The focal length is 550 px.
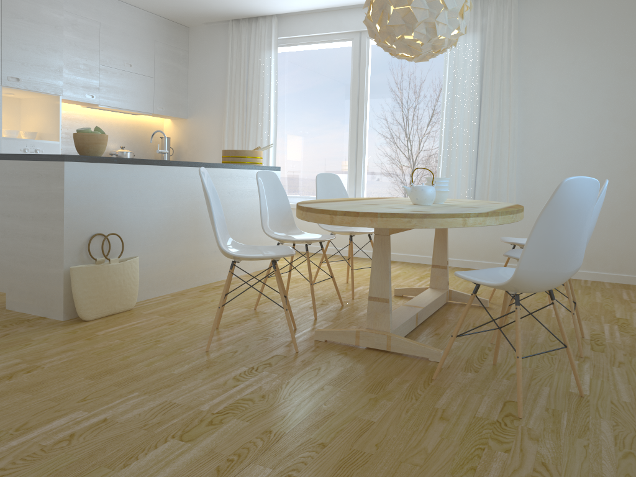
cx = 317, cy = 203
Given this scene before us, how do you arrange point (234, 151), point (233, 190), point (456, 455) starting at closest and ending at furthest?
point (456, 455) < point (233, 190) < point (234, 151)

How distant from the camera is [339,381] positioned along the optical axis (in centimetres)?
235

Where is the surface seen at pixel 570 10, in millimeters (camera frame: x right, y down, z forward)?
(2302, -1759, 5012)

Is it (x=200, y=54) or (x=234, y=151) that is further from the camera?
(x=200, y=54)

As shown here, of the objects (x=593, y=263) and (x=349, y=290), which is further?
(x=593, y=263)

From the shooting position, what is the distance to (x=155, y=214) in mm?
3764

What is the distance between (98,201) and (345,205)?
5.09 feet

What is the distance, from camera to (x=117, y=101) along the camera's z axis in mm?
5978

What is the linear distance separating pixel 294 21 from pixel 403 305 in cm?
407

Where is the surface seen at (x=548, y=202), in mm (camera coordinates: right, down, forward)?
(834, -6, 1992)

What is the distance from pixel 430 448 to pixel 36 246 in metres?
2.53

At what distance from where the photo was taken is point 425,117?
5.74m

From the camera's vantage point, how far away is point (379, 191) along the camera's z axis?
19.6ft

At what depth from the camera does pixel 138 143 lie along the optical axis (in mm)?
6809

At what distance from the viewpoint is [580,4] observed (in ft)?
16.3

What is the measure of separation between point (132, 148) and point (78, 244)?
3.74 m

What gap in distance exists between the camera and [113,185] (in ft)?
11.2

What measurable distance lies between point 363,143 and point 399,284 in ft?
6.54

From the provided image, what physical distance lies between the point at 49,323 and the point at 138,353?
2.59 feet

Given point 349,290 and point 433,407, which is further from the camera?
point 349,290

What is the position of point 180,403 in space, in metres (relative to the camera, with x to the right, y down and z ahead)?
(-0.52, 0.75, 2.07)

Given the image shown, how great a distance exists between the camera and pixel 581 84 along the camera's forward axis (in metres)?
4.99

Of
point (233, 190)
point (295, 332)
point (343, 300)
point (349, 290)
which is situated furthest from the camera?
point (233, 190)
